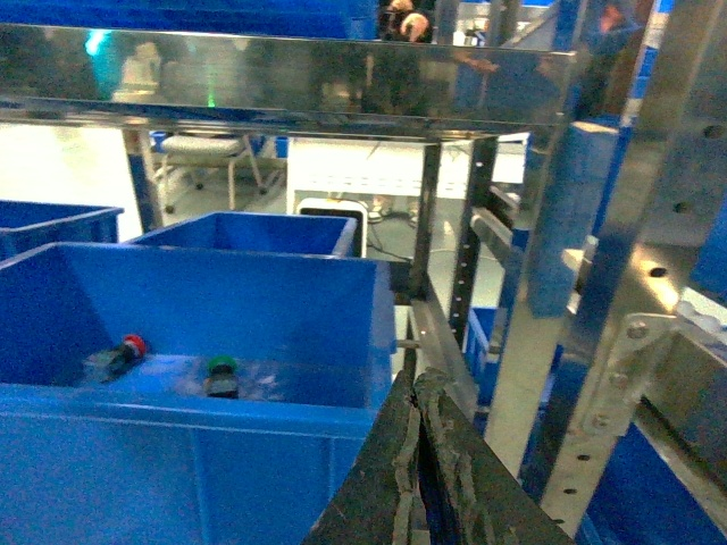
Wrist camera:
Between the surface at <658, 51> and the surface at <424, 433>, how far is it (inches)?

12.0 inches.

In terms of distance from the camera, does the red button at <134, 342> exceed the surface at <424, 433>? Reply YES or NO.

YES.

Any idea how far the green button at <222, 366> is from the red button at <134, 342> (inches)?

6.2 inches.

Could you check which is nearer to the camera, the surface at <215, 370> or the surface at <508, 445>?

The surface at <508, 445>.

Now determine: the surface at <658, 51> or the surface at <242, 453>, which is farther from the camera?

The surface at <242, 453>.

Tell me the distance between the camera and the green button at <222, 366>. Use inches.

23.8 inches.

